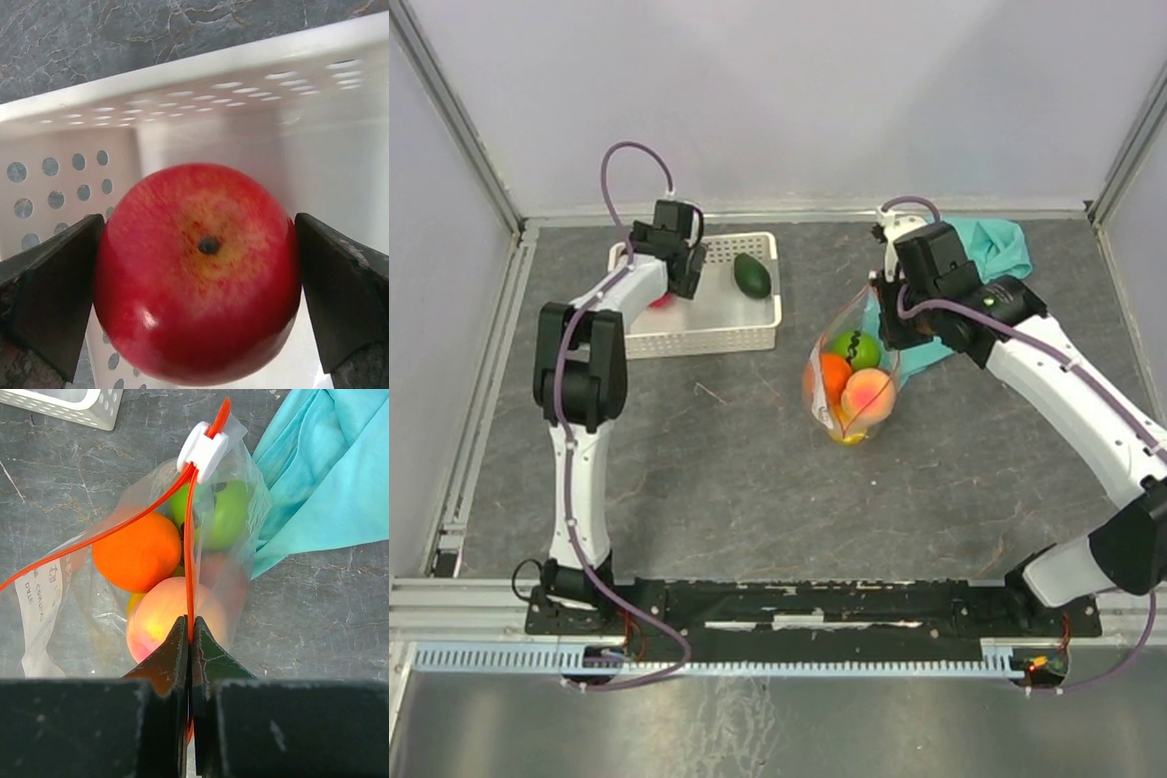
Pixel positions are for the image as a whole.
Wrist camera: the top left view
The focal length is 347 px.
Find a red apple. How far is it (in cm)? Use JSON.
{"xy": [198, 318], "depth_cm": 9.6}
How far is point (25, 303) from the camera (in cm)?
8.2
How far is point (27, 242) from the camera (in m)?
0.139
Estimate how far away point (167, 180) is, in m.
0.118
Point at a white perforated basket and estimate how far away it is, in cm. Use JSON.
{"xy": [269, 80], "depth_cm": 9.2}
